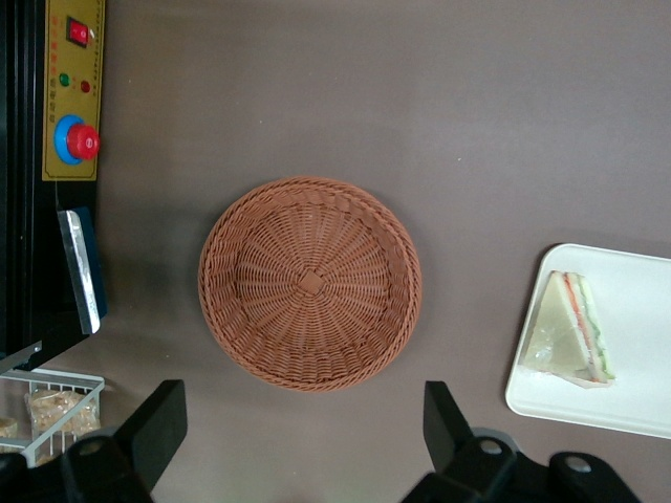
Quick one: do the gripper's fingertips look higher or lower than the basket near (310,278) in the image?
lower
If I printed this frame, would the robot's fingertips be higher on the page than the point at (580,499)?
yes
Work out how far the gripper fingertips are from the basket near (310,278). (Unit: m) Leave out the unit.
0.412
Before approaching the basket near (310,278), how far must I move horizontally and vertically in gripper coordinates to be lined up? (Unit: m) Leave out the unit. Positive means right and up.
[-0.024, -0.046]
